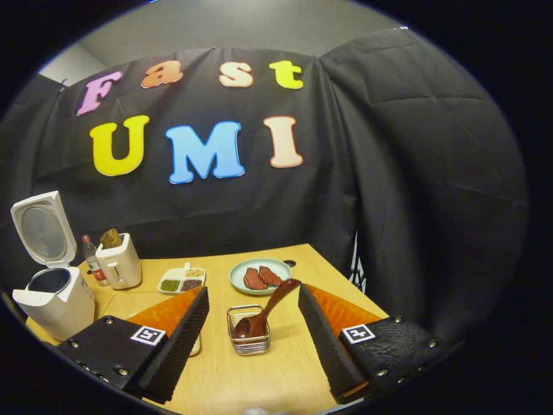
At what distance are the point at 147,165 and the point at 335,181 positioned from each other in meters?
0.89

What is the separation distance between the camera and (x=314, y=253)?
725 mm

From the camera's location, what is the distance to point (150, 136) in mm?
630

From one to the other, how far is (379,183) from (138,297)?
40.84 inches

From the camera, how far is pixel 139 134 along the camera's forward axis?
0.60 m

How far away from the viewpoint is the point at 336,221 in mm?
890

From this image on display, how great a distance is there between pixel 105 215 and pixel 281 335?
0.91 metres

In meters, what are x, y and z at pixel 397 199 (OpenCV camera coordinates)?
(0.511, -0.039, 0.657)

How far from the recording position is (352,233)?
88.5 cm

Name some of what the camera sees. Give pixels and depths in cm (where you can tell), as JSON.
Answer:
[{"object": "white toaster", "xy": [119, 266], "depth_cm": 39.1}, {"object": "wooden spoon", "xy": [266, 309]}, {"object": "wooden table", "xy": [252, 380]}, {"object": "divided dish", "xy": [182, 280], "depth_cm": 50.4}, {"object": "small wire holder", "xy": [247, 340]}, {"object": "cooker", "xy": [56, 300]}]

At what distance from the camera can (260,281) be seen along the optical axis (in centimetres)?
52.3

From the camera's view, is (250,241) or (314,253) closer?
(314,253)

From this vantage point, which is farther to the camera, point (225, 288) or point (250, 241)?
point (250, 241)

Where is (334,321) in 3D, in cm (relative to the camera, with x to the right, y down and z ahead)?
(3.7, 7.5, 8.7)

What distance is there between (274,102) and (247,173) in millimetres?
452

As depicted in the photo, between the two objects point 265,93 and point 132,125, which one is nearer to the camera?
point 132,125

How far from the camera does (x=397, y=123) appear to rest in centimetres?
57.6

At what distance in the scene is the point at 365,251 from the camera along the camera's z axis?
82.0 cm
